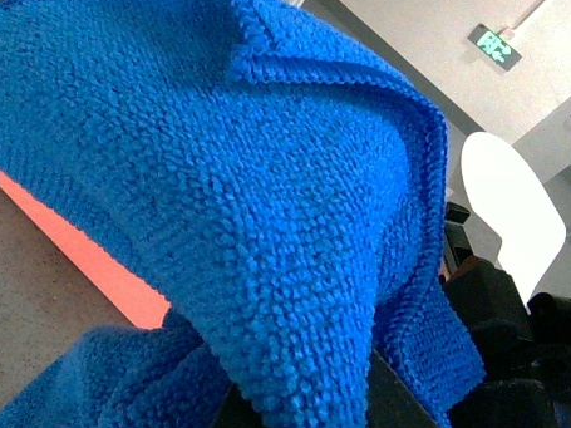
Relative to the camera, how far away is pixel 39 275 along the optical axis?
42.9cm

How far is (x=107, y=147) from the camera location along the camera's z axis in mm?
81

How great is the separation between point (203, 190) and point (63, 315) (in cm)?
39.9

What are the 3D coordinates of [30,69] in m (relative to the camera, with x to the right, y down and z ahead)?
(-0.048, -0.027, 0.092)

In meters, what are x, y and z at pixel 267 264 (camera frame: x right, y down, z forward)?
(-0.002, 0.007, 0.069)

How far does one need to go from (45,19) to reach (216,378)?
8.1 centimetres

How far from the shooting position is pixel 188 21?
10.3cm

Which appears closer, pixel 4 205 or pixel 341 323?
pixel 341 323

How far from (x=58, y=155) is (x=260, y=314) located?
0.155ft

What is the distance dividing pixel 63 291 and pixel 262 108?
1.320 ft

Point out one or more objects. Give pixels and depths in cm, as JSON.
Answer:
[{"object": "towel", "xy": [217, 161], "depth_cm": 7.9}, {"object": "bin", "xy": [77, 249], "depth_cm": 44.3}]

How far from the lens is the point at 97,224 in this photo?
87mm

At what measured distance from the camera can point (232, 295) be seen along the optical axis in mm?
68

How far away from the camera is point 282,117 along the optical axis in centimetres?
9.1

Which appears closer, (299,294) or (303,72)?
(299,294)

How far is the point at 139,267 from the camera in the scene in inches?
3.27

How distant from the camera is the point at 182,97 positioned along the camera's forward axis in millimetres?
89

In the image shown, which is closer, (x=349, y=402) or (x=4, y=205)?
(x=349, y=402)
